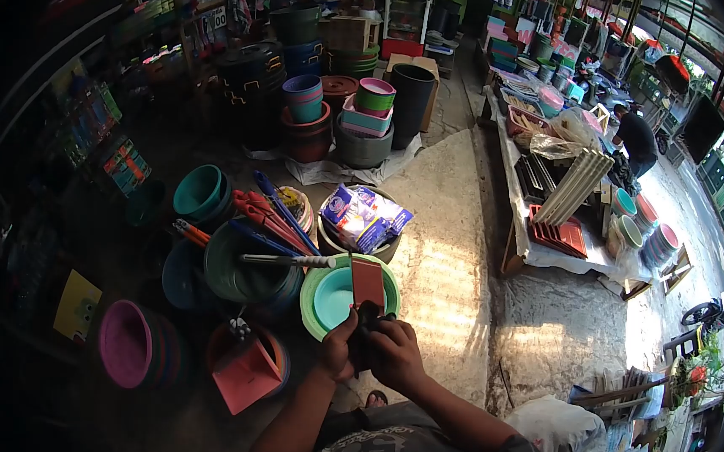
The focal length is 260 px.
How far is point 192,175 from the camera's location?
1.194 meters

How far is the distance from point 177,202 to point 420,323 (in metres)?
1.500

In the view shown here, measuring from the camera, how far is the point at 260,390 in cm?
82.0

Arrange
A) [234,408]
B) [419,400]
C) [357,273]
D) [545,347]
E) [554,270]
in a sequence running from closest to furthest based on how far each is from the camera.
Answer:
[419,400] → [357,273] → [234,408] → [545,347] → [554,270]

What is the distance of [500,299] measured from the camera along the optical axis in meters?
1.379

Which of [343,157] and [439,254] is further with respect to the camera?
[343,157]

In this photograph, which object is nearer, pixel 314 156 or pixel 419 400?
pixel 419 400

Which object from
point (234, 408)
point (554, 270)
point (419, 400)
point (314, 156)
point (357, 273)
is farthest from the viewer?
point (314, 156)

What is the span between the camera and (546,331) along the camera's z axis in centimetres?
120.0

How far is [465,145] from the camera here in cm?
211.7

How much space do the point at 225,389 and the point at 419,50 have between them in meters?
3.571

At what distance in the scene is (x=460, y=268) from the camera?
1.472 meters

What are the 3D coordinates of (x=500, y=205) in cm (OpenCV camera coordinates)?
(99.6, -14.9, 169.2)

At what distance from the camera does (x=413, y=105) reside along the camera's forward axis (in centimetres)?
165.9

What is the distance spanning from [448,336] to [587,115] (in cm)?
250.3

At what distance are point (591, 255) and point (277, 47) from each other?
242.0 cm

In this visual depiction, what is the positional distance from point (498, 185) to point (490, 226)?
0.358 metres

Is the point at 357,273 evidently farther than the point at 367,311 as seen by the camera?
Yes

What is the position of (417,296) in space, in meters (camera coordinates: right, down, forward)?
(0.304, 0.389, 1.379)

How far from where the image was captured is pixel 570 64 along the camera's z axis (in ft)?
6.619

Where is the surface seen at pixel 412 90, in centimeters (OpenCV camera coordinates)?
(32.7, -92.3, 157.1)

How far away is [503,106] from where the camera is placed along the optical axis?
1.746 meters

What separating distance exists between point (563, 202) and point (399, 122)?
122.0 centimetres
